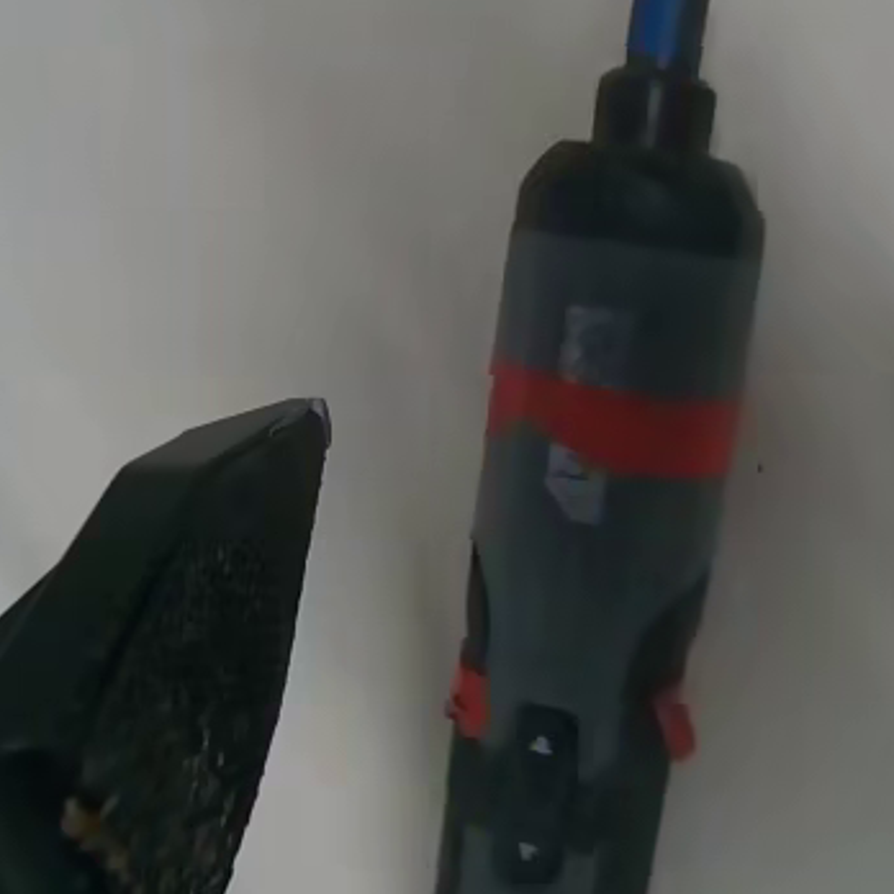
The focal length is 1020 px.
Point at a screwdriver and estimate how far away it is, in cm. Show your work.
Pixel: (635, 245)
Edges: (486, 441), (725, 473)
Size in pixels = √((725 - 486)² + (473 - 441)²) = 241 px
Actual size ≈ 3.0 cm
Distance from the camera = focal length · actual size / size in pixels = 1020 · 3.0 / 241 = 12.7 cm
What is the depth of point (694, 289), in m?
0.117
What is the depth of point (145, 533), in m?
0.069
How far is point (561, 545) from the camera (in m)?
0.121
